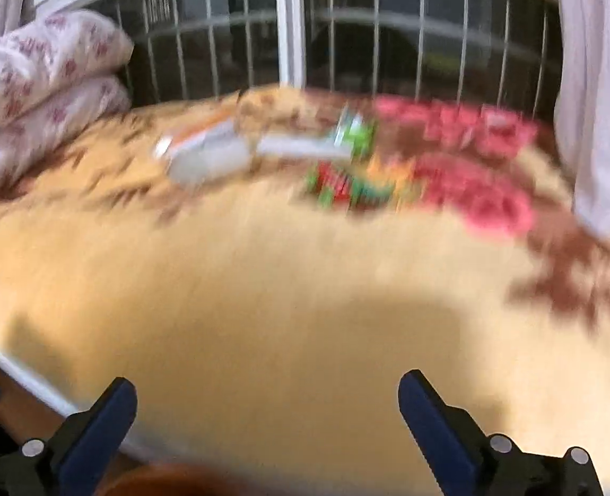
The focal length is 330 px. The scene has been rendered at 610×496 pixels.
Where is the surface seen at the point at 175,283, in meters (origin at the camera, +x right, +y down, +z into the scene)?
(-0.082, 0.021, 0.196)

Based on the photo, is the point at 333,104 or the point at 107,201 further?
the point at 333,104

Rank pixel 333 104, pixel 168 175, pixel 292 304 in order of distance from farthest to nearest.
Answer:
pixel 333 104 > pixel 168 175 > pixel 292 304

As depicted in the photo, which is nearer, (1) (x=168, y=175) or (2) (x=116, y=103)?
(1) (x=168, y=175)

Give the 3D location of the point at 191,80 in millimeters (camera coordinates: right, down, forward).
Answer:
(-319, -512, 843)

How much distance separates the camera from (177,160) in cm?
35.1

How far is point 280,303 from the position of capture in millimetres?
190

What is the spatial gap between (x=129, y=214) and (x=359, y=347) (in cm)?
26.6

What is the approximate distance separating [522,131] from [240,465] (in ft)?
2.49

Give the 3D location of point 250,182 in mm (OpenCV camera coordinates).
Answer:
(-63, -78, 377)

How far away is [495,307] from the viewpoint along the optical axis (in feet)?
0.63

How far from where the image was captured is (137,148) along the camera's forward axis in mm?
467

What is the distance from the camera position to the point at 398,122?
0.57 metres

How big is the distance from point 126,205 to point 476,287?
35.3 cm

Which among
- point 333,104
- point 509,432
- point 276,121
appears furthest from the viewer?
point 333,104

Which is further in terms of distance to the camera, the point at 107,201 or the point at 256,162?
the point at 256,162

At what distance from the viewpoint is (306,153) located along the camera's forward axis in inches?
15.76

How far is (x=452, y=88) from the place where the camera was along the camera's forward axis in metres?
0.70

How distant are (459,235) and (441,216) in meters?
0.03

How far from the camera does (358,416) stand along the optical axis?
0.14 metres

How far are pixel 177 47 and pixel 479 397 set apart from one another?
1.03 m

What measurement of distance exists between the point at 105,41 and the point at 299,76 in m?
0.48

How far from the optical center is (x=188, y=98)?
2.892 feet
